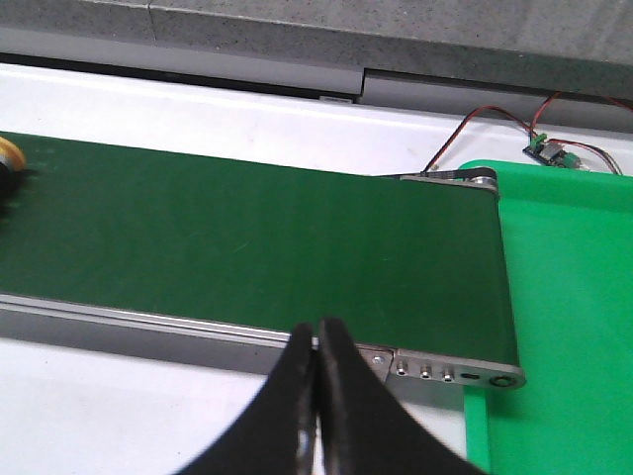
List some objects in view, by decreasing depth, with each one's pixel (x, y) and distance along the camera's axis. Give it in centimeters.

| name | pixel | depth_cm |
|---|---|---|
| dark green board | [568, 235] | 44.9 |
| dark green board | [409, 265] | 34.1 |

